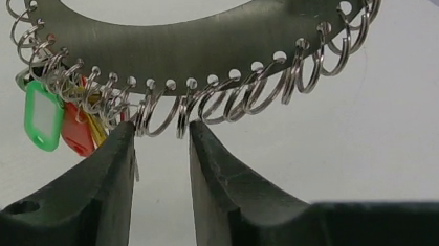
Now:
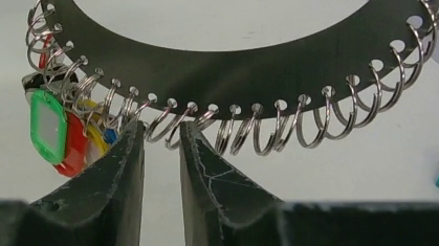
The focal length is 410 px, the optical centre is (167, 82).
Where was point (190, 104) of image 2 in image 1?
moved
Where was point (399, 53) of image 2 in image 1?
moved
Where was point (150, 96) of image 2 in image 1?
moved
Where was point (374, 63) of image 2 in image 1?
moved
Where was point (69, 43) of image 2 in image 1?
moved
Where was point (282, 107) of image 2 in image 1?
moved
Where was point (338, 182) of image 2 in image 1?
hidden
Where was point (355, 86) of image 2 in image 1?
moved
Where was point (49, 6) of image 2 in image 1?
moved
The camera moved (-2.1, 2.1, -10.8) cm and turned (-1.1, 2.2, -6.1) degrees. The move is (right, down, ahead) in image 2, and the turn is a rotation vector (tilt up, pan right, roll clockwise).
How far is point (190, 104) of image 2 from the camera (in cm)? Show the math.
In image 1: it moved, so can't triangulate
Depth ≈ 14.5 cm
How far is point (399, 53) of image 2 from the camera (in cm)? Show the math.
In image 1: it moved, so can't triangulate
Depth ≈ 13.2 cm
